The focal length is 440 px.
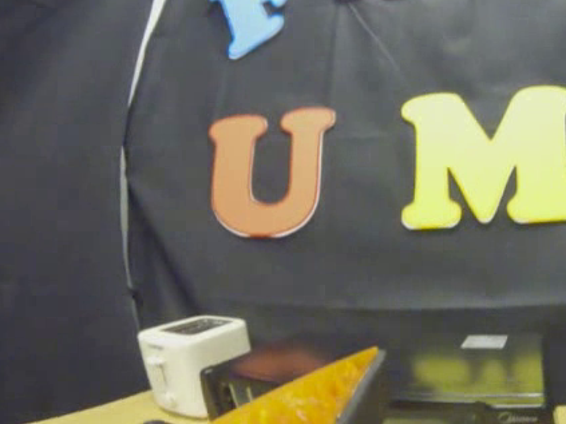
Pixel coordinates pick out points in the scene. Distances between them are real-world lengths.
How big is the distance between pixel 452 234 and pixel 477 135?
0.22 meters

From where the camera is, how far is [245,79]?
976mm

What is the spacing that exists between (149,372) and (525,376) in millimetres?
620

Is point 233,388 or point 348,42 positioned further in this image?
point 348,42

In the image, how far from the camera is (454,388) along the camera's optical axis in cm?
32.4

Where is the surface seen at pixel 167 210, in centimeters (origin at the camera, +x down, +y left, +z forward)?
(0.0, 28.1, 100.4)

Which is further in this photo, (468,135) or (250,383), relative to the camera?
(468,135)

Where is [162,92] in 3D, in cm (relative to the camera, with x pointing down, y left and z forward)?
(-31.7, 33.5, 104.5)

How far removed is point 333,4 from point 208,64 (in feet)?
1.13

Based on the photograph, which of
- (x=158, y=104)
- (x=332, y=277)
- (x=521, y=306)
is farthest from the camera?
(x=158, y=104)

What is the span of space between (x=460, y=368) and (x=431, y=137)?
54.5 centimetres

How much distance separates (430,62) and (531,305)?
58.8cm

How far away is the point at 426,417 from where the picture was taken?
308mm

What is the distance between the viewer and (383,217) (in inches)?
32.13

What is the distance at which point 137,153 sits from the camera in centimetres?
103.4

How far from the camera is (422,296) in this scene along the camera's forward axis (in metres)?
0.77

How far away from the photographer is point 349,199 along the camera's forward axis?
0.85 metres

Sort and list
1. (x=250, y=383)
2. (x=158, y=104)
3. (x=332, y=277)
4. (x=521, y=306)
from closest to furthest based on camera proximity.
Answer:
(x=250, y=383)
(x=521, y=306)
(x=332, y=277)
(x=158, y=104)

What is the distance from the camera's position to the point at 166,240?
1.00m

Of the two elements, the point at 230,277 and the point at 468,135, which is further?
the point at 230,277

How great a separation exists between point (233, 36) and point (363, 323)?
31.67 inches

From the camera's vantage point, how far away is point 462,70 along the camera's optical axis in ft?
2.52

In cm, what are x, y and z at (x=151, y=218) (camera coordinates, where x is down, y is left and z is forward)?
(2.2, 32.7, 101.4)
